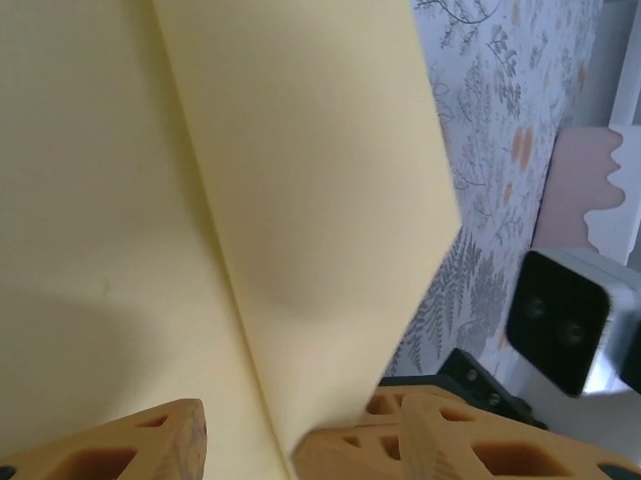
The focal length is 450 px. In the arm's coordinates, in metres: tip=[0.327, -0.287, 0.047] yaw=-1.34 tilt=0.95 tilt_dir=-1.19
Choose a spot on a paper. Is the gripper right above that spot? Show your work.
Paper: at (162, 205)
Where the gripper would land: (186, 363)
Gap right in the image ≈ -0.003 m
Gap up in the image ≈ 0.042 m
Image right, in the arm's axes = (cos(yaw), sin(yaw)) = (cos(-1.34), sin(-1.34)) = (0.229, -0.973)
Image up, in the arm's axes = (-sin(yaw), cos(yaw)) = (0.973, 0.229)
Move = gap right × image right + gap up × image up = -0.003 × (0.229, -0.973) + 0.042 × (0.973, 0.229) = (0.040, 0.013) m
Goal = tip + move = (0.327, -0.287) + (0.040, 0.013) = (0.367, -0.274) m
Length of the move = √(0.040² + 0.013²) = 0.042 m
Lined up (within 0.02 m)? 0.042 ≥ 0.02, so no
